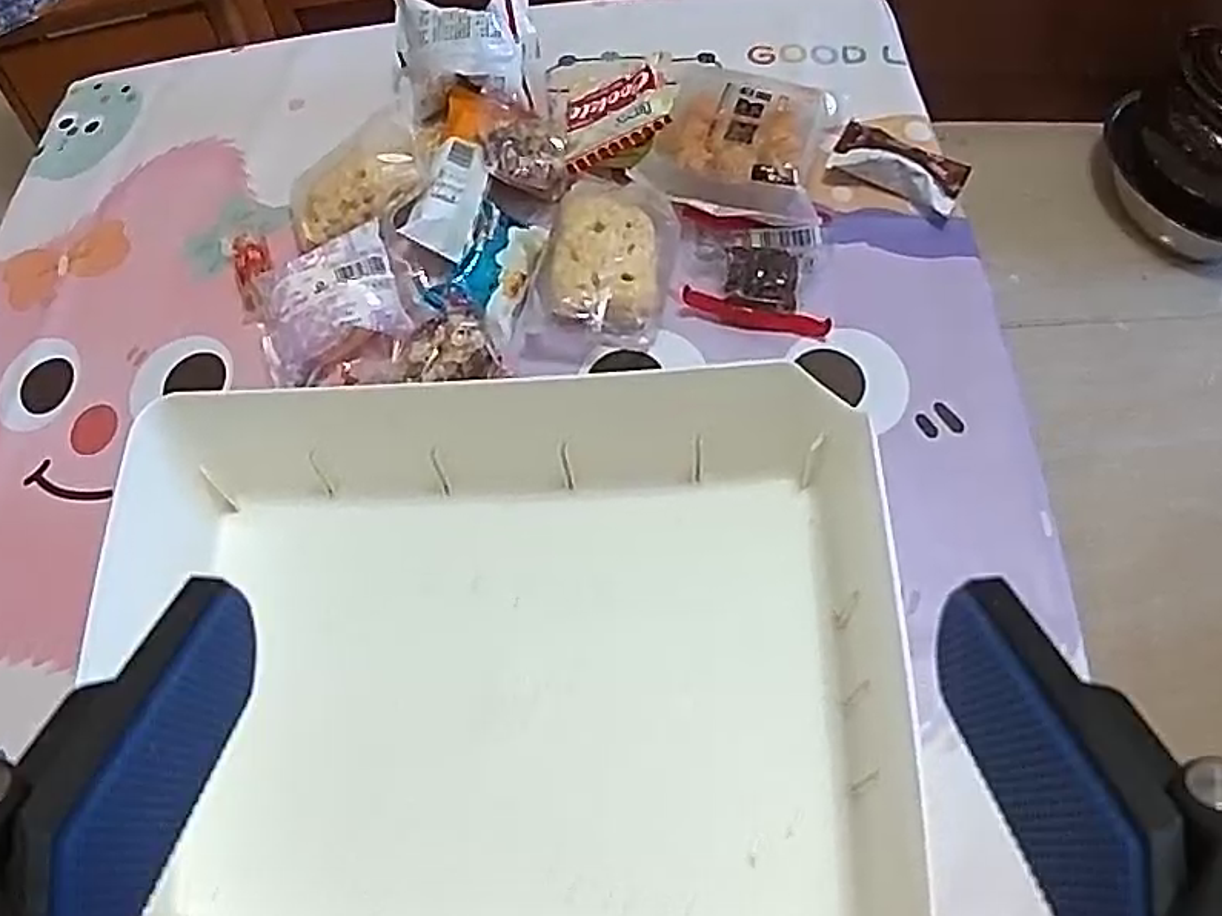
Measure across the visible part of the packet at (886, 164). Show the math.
Actual size ~ 8.1 cm
Edge pixels: (836, 142), (959, 196)
Size in the image = sqrt((959 - 836)**2 + (196 - 142)**2) = 134 px
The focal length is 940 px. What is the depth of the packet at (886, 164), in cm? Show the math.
Distance from the camera = focal length * actual size / size in the image = 940 * 8.1 / 134 = 56.8 cm
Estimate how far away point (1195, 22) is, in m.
1.267
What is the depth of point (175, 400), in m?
0.397
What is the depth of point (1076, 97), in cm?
144.7
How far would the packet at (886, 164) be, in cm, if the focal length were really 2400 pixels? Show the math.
Distance from the camera = focal length * actual size / size in the image = 2400 * 8.1 / 134 = 145.1 cm
